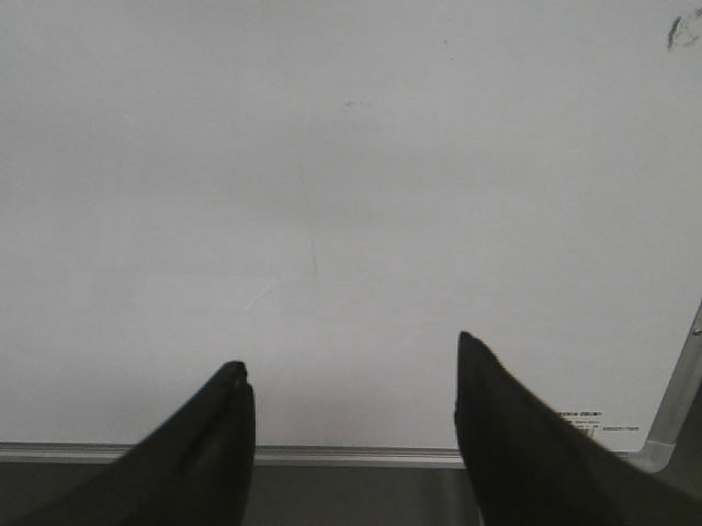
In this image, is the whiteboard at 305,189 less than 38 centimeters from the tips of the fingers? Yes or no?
Yes
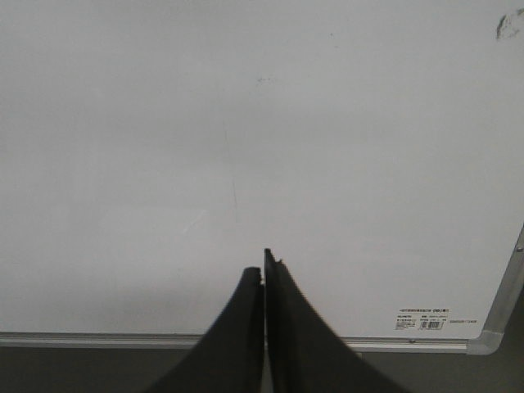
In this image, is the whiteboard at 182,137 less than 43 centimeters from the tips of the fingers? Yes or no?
Yes
